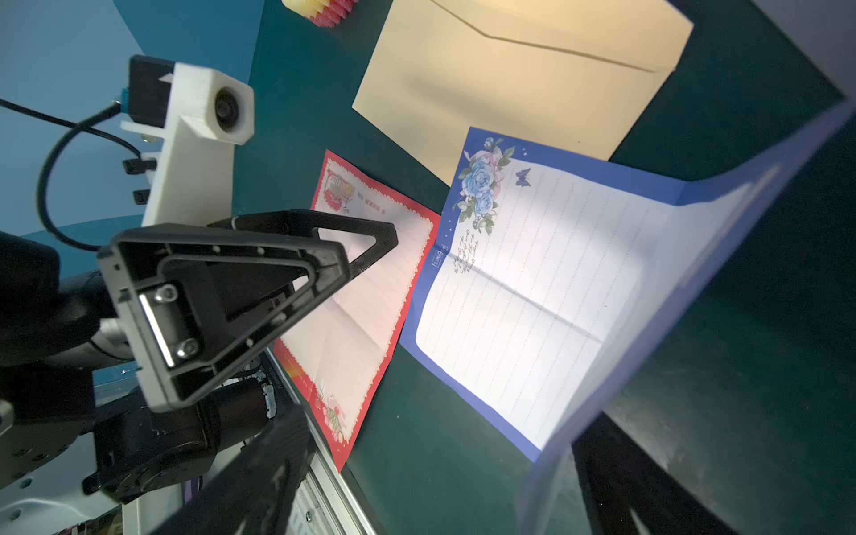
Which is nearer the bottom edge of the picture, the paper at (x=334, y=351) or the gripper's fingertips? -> the gripper's fingertips
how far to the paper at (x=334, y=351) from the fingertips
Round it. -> 23 centimetres
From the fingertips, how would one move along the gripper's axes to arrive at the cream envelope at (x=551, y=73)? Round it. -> 7 centimetres right; 10 centimetres up; 14 centimetres forward
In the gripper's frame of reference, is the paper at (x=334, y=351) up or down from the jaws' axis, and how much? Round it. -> 13 centimetres down
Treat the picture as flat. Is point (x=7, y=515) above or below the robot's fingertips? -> below
